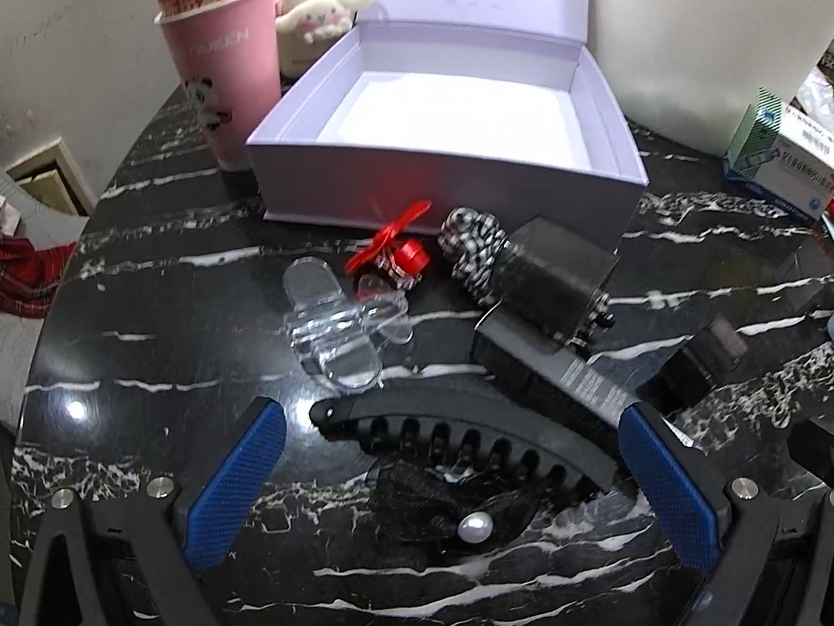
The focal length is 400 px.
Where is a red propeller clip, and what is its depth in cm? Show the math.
Location: (400, 260)
Edge pixels: (380, 229), (421, 271)
Size in the image = √((421 − 380)² + (271 − 229)²) = 59 px
Actual size ≈ 3.0 cm
Distance from the camera = focal length × actual size / size in the image = 400 × 3.0 / 59 = 20.3 cm
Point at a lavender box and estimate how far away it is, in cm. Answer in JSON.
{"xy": [466, 91], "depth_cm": 34.2}
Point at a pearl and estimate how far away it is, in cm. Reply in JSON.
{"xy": [476, 525], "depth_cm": 11.2}
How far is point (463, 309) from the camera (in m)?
0.205
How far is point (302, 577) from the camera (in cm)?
12.2
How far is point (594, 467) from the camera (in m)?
0.140
